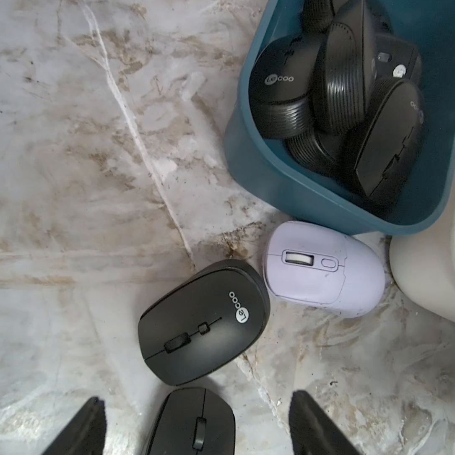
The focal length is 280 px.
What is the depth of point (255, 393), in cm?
21.3
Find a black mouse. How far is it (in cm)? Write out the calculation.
Location: (207, 320)
Edge pixels: (145, 363), (263, 282)
Apparent size = sqrt((263 - 145)^2 + (363 - 282)^2) = 143 px
True size: about 9.4 cm
Depth = focal length * true size / apparent size = 280 * 9.4 / 143 = 18.4 cm
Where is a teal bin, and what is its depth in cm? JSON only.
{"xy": [433, 16], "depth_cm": 25.2}
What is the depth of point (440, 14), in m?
0.249
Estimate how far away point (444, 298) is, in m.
0.210
